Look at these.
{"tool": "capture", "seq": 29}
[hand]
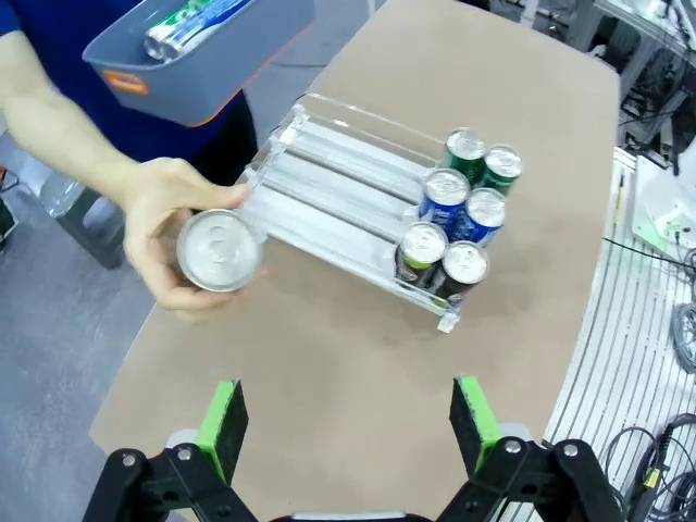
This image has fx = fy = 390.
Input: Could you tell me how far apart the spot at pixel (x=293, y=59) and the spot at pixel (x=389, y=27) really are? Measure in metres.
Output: 1.380
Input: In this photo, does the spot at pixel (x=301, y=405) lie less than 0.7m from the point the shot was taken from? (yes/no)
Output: Yes
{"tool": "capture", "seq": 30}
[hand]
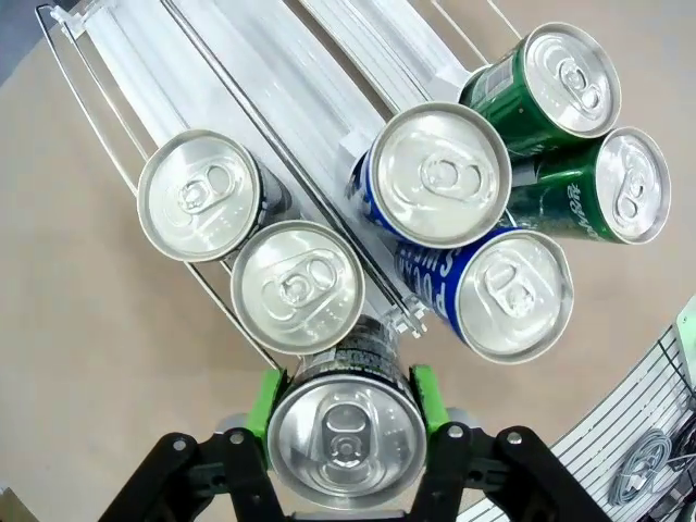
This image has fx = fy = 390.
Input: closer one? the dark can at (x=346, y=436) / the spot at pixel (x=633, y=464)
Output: dark can at (x=346, y=436)
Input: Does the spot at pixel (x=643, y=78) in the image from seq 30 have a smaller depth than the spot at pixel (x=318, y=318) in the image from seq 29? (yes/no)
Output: Yes
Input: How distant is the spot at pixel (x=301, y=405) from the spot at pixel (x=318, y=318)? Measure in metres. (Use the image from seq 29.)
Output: 0.122
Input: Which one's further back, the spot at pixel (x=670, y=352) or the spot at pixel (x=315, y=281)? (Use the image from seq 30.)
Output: spot at pixel (x=670, y=352)
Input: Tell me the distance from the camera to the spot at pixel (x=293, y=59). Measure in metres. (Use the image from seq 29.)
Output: 1.928
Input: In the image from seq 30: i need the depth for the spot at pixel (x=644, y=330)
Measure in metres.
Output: 0.301
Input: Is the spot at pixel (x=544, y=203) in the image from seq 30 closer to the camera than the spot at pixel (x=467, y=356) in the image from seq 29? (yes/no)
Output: Yes
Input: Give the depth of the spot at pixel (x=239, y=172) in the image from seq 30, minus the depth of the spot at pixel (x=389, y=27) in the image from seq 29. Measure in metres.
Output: -0.606
